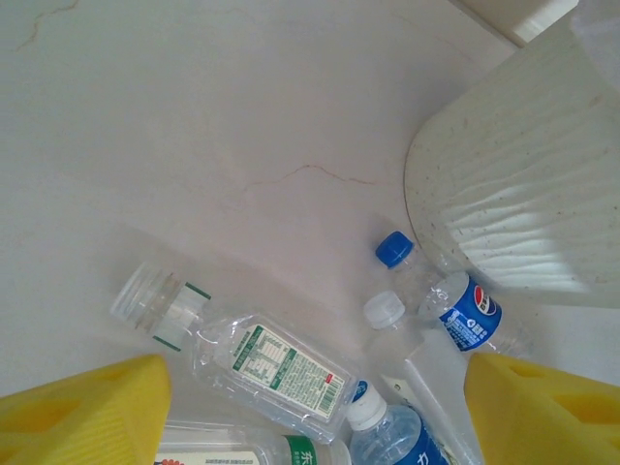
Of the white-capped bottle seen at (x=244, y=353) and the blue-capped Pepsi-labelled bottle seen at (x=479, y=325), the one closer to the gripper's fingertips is the white-capped bottle.
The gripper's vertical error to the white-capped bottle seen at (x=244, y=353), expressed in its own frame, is 9.2 cm down.
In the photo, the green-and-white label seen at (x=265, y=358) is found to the left of the gripper.
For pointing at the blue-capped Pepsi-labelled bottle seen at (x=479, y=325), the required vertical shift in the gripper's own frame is down.
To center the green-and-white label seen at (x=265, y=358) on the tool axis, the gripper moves 2.9 cm left and 9.8 cm down.
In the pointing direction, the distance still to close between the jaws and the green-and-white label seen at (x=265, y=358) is 10.5 cm.
